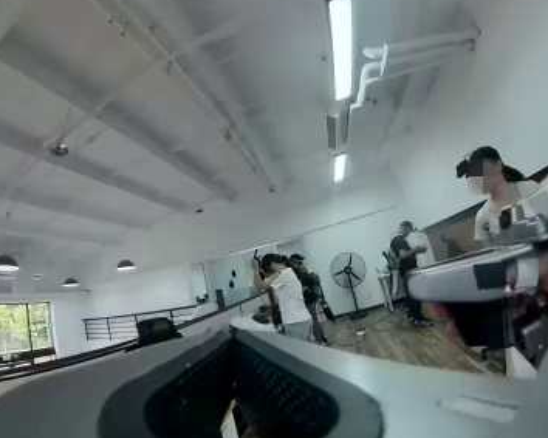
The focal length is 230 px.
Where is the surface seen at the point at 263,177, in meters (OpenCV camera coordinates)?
(-0.211, -0.921, 5.087)

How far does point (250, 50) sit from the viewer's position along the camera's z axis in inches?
87.50

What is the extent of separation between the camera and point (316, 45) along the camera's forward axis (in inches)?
91.33

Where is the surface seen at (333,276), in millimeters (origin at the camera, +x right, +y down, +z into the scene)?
(1393, 1314, 5336)

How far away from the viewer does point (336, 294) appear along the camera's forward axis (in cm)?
543.4

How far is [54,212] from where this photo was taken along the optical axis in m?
3.945

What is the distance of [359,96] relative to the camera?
238.9 centimetres

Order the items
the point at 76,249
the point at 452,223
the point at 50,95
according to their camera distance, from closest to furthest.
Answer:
the point at 50,95 < the point at 452,223 < the point at 76,249

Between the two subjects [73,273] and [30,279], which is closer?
[30,279]

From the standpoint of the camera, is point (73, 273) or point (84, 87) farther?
point (73, 273)

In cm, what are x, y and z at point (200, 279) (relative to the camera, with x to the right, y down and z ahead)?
(-205.8, 173.2, 627.0)

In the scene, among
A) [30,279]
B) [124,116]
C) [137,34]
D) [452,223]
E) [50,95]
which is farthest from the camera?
[30,279]

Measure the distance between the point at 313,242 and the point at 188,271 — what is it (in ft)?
11.489

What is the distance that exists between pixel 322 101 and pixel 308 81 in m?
0.543

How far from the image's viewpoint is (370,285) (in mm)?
5340

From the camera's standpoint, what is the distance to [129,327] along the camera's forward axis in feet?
18.495

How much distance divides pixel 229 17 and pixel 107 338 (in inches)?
322.26

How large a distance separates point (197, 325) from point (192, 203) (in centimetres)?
486.4

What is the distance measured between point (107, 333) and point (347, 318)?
22.386 ft

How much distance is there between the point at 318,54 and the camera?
2463 mm

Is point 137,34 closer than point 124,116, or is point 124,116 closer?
point 137,34

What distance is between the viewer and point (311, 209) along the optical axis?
6033 millimetres

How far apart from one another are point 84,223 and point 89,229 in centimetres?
43.7
